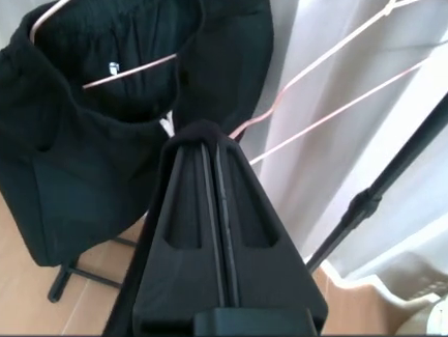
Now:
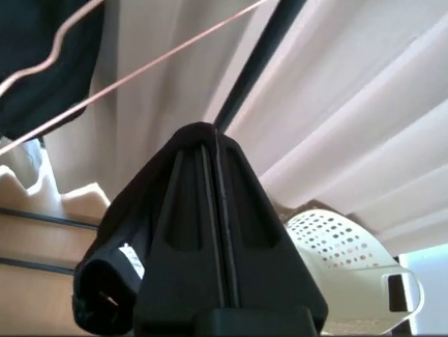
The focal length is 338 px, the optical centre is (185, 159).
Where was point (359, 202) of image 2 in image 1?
out of view
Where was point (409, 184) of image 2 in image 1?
out of view
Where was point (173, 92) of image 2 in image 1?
[320, 143]
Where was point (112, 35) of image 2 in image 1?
[272, 92]
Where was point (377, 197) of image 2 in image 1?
out of view
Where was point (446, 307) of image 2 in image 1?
out of view
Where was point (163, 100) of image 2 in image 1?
[308, 150]
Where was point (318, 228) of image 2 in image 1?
out of view
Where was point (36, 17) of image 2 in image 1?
[221, 80]
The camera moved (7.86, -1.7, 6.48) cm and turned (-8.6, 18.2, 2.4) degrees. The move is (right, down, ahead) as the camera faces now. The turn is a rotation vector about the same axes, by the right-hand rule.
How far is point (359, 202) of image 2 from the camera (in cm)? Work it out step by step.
In image 1: out of view, so can't triangulate
Depth by eye ≈ 104.4 cm
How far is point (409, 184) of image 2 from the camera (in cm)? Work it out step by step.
In image 1: out of view, so can't triangulate
Depth by eye ≈ 89.3 cm
